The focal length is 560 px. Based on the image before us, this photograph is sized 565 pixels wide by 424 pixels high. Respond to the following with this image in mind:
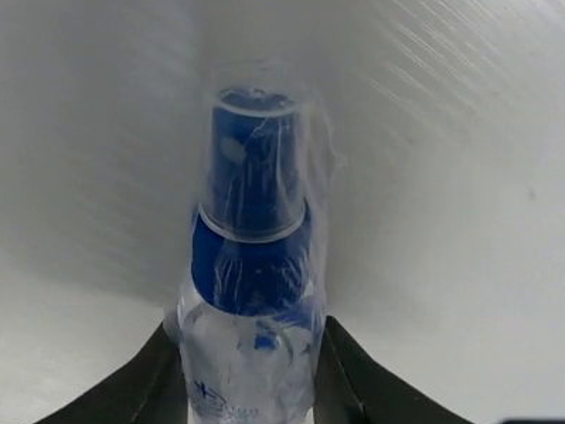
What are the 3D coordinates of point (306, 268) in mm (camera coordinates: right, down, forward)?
(5, 11, 106)

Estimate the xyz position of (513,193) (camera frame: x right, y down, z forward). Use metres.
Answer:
(0.049, -0.004, 0.121)

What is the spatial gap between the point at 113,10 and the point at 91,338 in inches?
4.03

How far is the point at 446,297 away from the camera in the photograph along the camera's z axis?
143 mm

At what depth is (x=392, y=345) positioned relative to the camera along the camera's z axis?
0.516 ft

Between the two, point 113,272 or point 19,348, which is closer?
point 113,272

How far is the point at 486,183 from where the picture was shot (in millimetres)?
119

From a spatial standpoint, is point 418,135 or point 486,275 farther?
point 486,275

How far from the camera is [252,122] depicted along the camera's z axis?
0.280 ft

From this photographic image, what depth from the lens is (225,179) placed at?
92 mm

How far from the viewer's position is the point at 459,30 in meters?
0.099

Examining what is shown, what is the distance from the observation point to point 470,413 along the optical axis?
0.583 feet

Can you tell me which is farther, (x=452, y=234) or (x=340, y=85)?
(x=452, y=234)

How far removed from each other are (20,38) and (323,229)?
2.85 inches

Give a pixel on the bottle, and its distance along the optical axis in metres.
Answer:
(251,307), 0.104 metres

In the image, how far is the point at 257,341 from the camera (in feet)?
0.359

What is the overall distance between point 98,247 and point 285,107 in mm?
75

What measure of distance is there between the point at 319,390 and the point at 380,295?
1.23 inches
